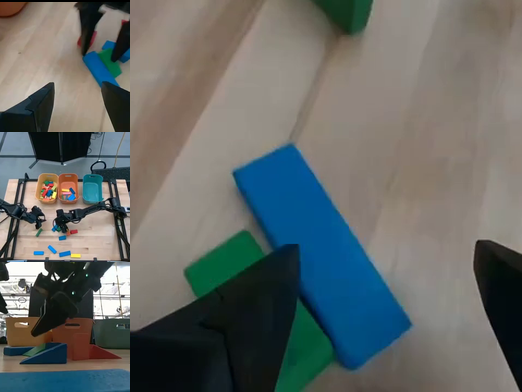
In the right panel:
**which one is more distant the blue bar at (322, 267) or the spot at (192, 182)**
The spot at (192, 182).

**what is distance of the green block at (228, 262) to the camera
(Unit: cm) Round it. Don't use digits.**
Fourteen centimetres.

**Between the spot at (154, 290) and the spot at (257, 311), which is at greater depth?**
The spot at (154, 290).

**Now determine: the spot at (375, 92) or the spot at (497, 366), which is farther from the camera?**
The spot at (375, 92).

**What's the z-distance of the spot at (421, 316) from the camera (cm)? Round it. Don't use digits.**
Fifteen centimetres.

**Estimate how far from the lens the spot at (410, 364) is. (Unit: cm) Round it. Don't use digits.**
Fourteen centimetres.

